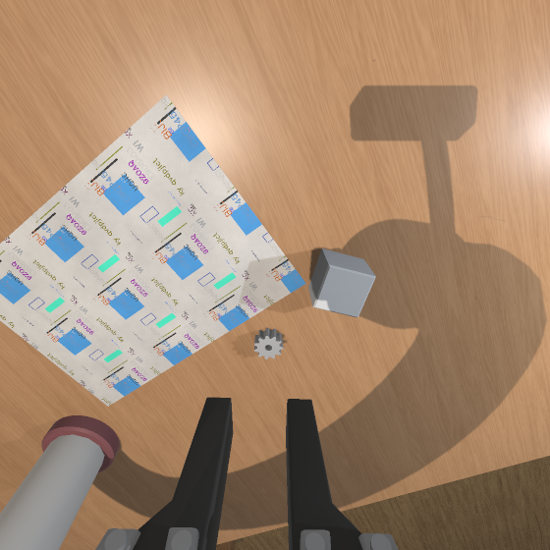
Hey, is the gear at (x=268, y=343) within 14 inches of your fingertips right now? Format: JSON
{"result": true}
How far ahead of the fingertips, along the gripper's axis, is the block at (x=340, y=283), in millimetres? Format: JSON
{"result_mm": 168}
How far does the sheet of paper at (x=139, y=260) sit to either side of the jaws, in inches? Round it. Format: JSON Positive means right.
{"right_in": -5}
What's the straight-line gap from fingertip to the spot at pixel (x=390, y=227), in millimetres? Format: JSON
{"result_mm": 243}
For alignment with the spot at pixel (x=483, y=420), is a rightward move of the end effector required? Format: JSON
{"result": true}
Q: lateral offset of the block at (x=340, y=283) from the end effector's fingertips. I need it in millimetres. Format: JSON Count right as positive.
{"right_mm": 62}
